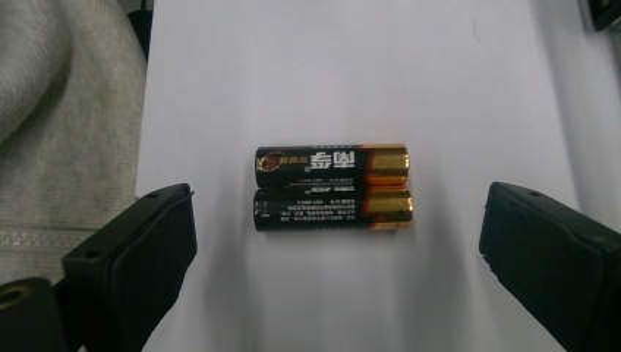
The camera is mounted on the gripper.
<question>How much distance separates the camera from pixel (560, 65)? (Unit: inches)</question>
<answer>About 4.8 in</answer>
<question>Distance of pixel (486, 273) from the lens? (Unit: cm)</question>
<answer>About 10.6 cm</answer>
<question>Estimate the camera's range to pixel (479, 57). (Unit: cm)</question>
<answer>About 12.3 cm</answer>
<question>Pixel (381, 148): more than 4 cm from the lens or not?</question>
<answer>Yes</answer>
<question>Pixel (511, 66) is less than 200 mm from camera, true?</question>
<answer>Yes</answer>
